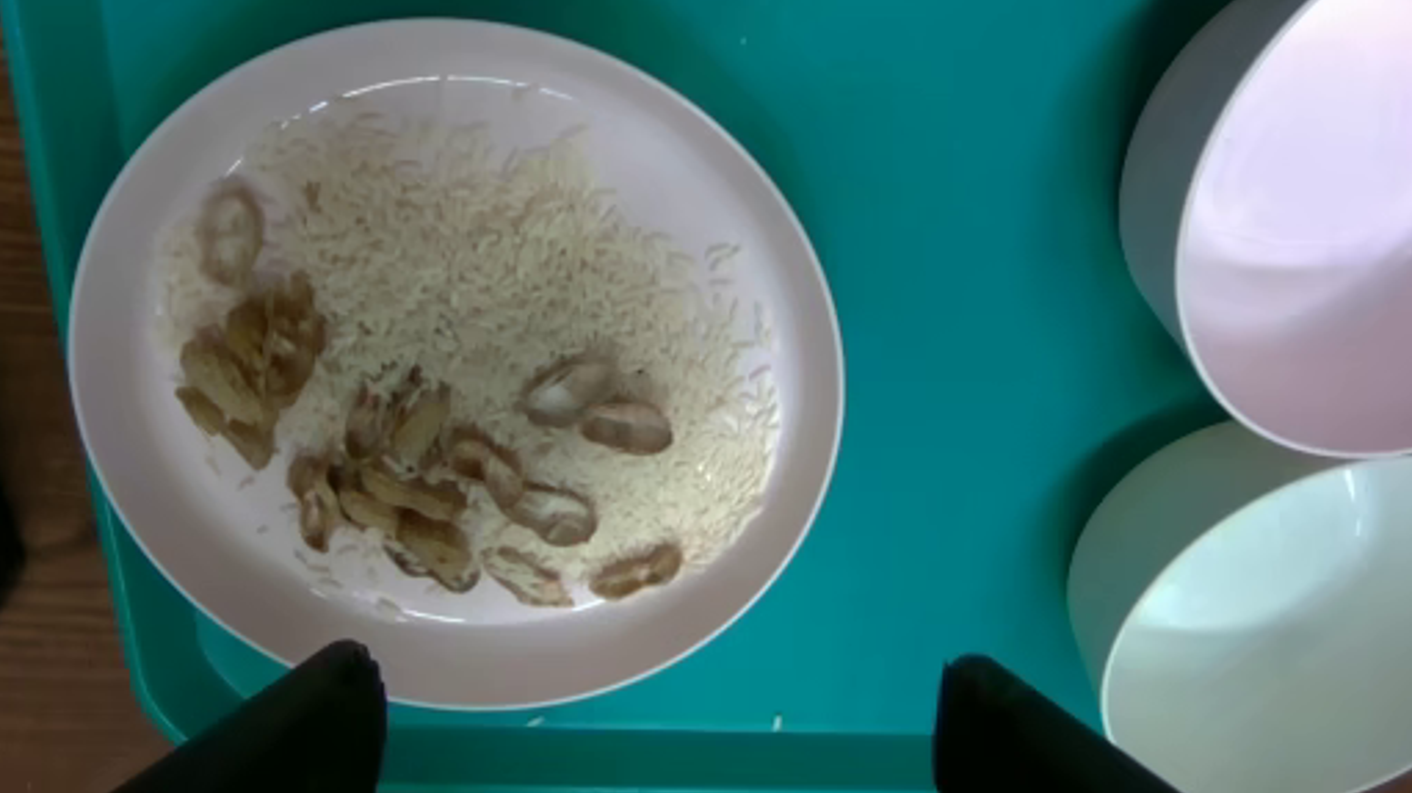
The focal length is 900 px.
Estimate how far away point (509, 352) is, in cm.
21.9
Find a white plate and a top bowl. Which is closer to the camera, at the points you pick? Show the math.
White plate: at (498, 656), depth ≈ 26.2 cm
Top bowl: at (1333, 178), depth ≈ 22.5 cm
Depths: 22.5 < 26.2
Closer: top bowl
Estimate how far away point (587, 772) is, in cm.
29.0
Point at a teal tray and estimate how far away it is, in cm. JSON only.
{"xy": [921, 34], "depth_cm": 21.0}
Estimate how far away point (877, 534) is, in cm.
26.8
